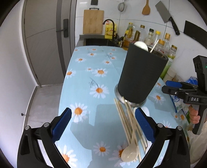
The depth of the black utensil holder at (139,76) is 6 inches.
Relative to the camera, the black tap at (113,28) sits at a depth of 30 inches.
The depth of the spoon bowl at (141,45) is 5 inches.
The camera sees the chopstick at (154,45) at a depth of 7 inches.
For the surface at (63,63) versus the surface at (163,105), the deeper object is the surface at (63,63).
